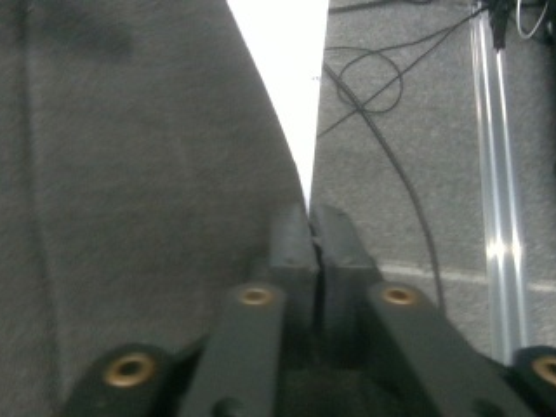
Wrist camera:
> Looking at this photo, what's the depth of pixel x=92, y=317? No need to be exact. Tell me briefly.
Approximately 10 centimeters.
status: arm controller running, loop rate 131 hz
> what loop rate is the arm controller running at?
131 hz
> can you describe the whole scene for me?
a black gripper with brass-coloured fittings points into the view, with its jaws close together. beyond it there's a dark grey surface on the left, a bright white strip narrowing to a point, and grey carpet-like flooring on the right. some black cables and a long shiny bar are over on the right too.
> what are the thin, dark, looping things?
black cables
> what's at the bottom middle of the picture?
a black gripper
